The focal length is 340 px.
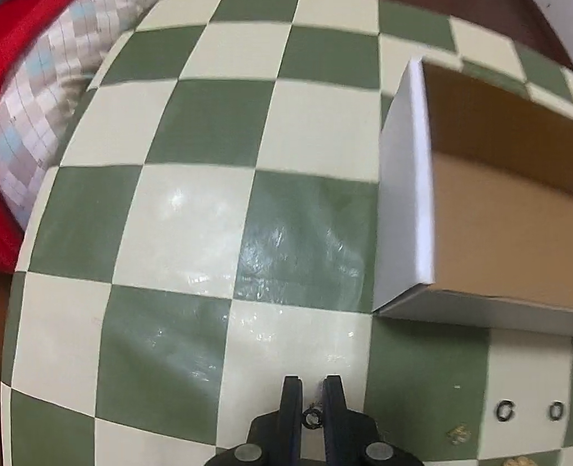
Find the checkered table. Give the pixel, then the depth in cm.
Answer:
[174, 341], 21.2 cm

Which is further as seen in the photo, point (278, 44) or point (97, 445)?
point (278, 44)

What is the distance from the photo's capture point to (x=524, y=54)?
0.350 m

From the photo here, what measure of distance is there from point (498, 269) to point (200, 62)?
32.7 centimetres

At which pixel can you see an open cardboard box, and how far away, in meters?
(507, 230), 0.241 meters

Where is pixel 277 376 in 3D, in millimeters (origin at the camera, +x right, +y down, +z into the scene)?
(-7, 91, 205)

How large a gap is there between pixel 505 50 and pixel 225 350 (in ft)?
1.612

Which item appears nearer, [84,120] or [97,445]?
[97,445]

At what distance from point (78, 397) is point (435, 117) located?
1.075 feet

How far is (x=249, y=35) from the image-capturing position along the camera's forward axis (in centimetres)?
32.1

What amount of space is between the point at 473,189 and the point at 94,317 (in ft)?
1.026

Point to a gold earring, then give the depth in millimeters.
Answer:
(458, 434), 186 millimeters

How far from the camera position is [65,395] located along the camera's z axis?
0.635 ft

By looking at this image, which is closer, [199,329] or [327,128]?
[199,329]

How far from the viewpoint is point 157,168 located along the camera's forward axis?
0.847ft

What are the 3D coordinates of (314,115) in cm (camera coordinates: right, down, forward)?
(2.2, -10.1, 27.9)

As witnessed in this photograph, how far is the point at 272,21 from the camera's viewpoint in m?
0.330

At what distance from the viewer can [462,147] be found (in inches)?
9.53

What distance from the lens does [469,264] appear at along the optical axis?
0.756ft

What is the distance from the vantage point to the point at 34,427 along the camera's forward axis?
181 millimetres

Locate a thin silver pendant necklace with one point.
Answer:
[311,417]
